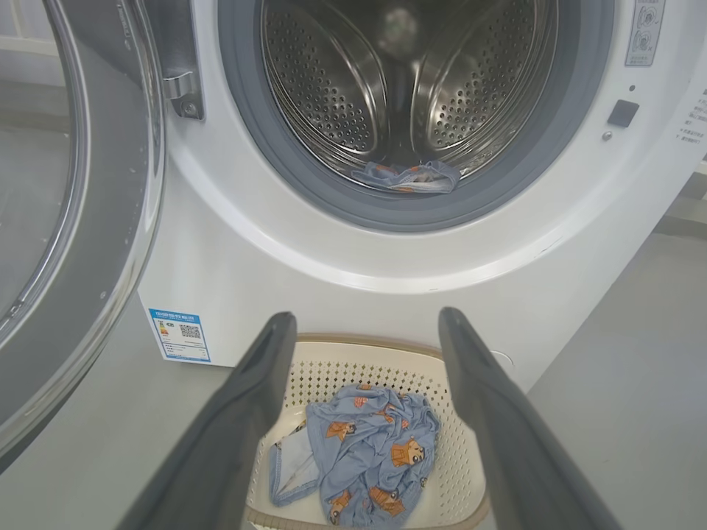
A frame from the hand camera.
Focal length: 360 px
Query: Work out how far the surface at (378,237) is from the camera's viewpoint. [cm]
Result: Somewhere near 41.4 cm.
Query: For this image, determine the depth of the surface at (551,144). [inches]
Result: Its depth is about 12.9 in.
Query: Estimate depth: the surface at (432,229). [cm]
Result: Estimated at 40.3 cm.
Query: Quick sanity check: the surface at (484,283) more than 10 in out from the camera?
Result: yes
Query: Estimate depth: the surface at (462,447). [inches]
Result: Roughly 17.0 in.
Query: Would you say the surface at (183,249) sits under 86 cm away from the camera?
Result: yes
